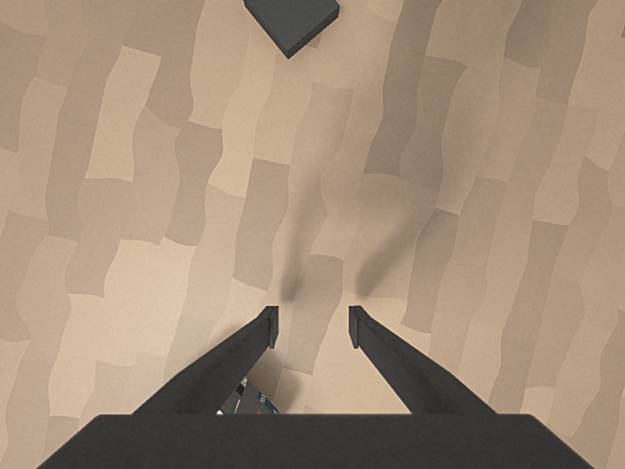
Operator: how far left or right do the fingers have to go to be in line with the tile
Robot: left by 0.5 inches
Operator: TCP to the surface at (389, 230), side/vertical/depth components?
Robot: right by 2.2 inches, up by 2.3 inches and forward by 0.9 inches
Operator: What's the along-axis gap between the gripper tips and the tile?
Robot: 0.4 inches
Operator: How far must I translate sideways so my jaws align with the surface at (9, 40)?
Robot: left by 8.3 inches
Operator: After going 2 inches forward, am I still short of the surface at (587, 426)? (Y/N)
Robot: N
